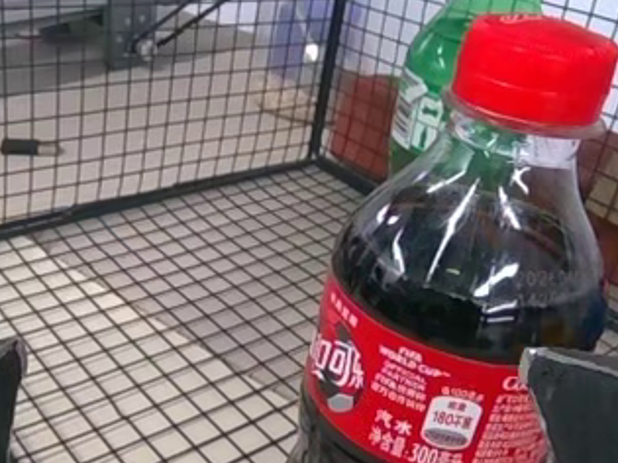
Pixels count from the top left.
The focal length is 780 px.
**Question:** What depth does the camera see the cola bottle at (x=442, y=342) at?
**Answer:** About 16.1 cm

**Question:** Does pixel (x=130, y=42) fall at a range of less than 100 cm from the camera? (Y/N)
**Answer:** Y

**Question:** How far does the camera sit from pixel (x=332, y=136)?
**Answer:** About 48.0 cm

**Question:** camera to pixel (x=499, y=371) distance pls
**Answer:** About 16.1 cm

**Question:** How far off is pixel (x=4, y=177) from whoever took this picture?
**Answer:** About 41.3 cm

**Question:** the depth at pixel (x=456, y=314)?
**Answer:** About 16.1 cm

